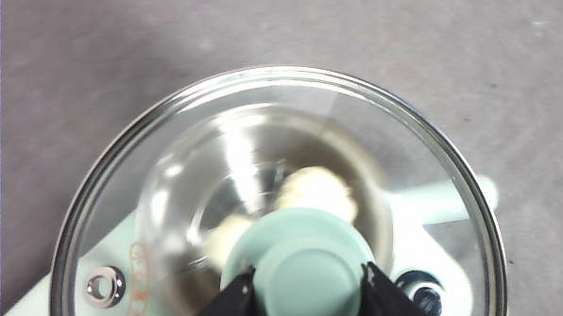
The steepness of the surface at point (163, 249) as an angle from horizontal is 47°.
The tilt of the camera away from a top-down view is 18°.
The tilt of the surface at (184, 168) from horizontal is 60°.
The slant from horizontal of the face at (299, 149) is 51°.
